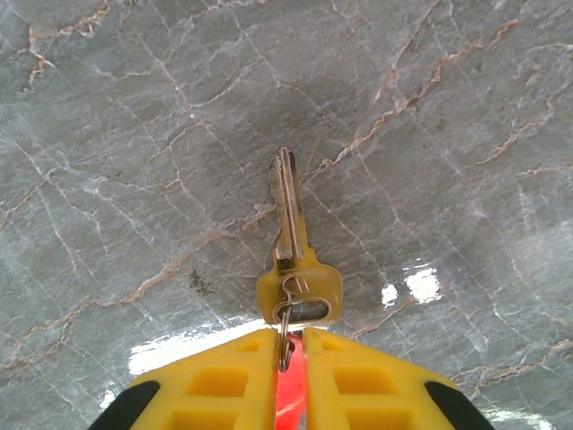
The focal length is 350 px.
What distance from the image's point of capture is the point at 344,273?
0.334ft

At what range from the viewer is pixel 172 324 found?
0.107 metres

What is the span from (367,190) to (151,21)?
0.070 meters

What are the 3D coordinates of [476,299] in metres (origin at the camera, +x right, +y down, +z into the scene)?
(0.055, 0.026, 0.103)

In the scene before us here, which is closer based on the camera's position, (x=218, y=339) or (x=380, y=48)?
(x=380, y=48)

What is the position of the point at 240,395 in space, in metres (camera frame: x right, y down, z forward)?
(-0.010, 0.036, 0.068)

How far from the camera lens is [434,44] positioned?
0.284 ft

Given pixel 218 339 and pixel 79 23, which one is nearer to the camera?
pixel 79 23

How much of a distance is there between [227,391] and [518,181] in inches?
3.56

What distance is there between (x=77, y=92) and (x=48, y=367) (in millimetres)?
87

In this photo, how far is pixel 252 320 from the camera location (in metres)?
0.106

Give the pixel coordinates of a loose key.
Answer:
[288,235]

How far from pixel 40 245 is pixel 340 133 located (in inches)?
3.64

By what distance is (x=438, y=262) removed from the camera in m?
0.100

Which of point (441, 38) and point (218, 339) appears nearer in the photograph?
point (441, 38)

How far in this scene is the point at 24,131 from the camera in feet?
0.309

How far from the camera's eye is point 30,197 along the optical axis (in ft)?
0.323

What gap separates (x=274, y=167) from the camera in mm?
95
